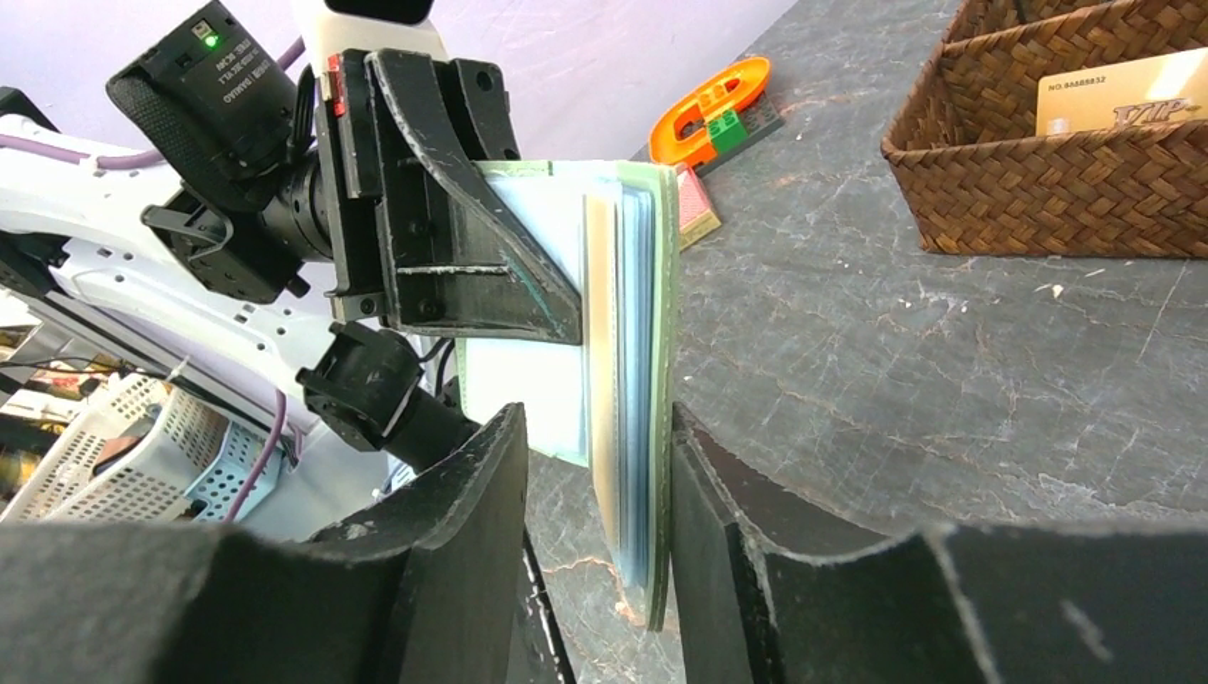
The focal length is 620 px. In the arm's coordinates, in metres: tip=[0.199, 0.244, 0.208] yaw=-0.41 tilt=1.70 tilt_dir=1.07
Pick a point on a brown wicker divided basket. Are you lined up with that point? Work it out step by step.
Brown wicker divided basket: pixel (1096, 193)
Going straight down, the gripper lands at: (876, 673)
Gap right in the image ~ 0.171 m
Gap up in the image ~ 0.154 m
Image right, in the arm's axes = (cos(yaw), sin(yaw)) = (cos(-0.41), sin(-0.41)) = (0.917, -0.399)
Image up, in the arm's axes = (-sin(yaw), cos(yaw)) = (0.399, 0.917)
Move = gap right * image right + gap up * image up = 0.171 * (0.917, -0.399) + 0.154 * (0.399, 0.917) = (0.218, 0.073) m
Target = tip + move = (0.199, 0.244) + (0.218, 0.073) = (0.417, 0.317) m
Length of the move = sqrt(0.218**2 + 0.073**2) = 0.230 m
Lined up (within 0.02 m)? 0.230 >= 0.02, so no
